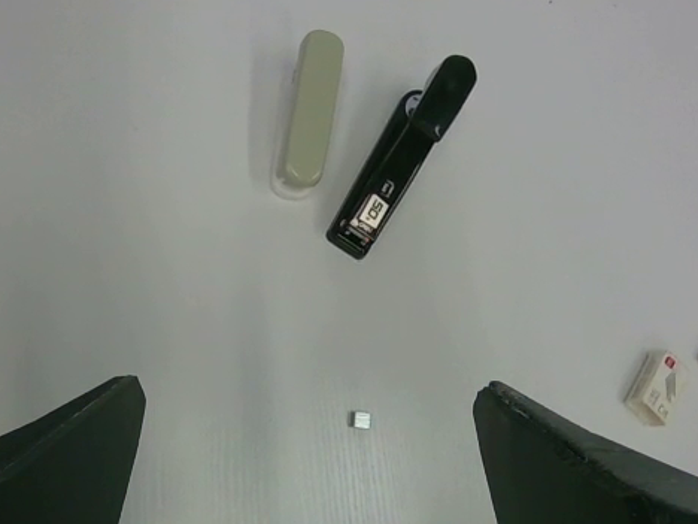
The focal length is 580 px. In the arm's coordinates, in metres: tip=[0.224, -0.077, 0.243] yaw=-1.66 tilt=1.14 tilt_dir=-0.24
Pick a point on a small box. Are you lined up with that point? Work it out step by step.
Small box: at (656, 388)
Where the gripper would land, going straight down: (196, 438)
Error right in the picture ≈ 0.354 m
Error up in the picture ≈ 0.042 m
Picture right, in the arm's axes = (cos(yaw), sin(yaw)) = (cos(-1.66), sin(-1.66)) = (-0.089, -0.996)
Picture up, in the arm's axes = (-sin(yaw), cos(yaw)) = (0.996, -0.089)
Move = error right · picture right + error up · picture up = 0.354 · (-0.089, -0.996) + 0.042 · (0.996, -0.089) = (0.010, -0.356) m
Goal = tip + move = (0.224, -0.077) + (0.010, -0.356) = (0.234, -0.433) m
Distance to move = √(0.010² + (-0.356)²) = 0.356 m
Lined up (within 0.02 m)? 0.356 ≥ 0.02, so no
